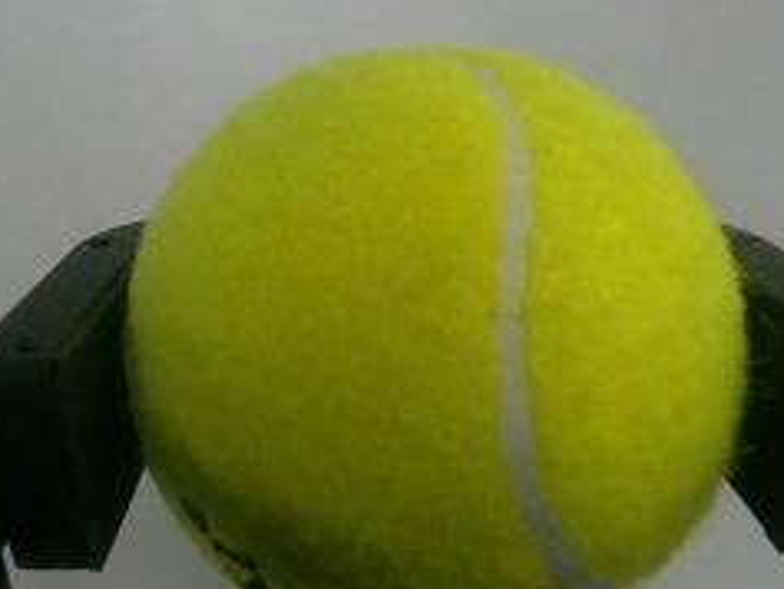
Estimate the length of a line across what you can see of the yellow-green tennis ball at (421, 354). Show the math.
Real size ~ 6.5 cm
Opposite edges: (127, 354), (742, 354)
Size in pixels = 742 - 127 = 615 px
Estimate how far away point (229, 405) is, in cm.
6.7
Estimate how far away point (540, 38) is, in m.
0.161
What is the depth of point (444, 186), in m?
0.065
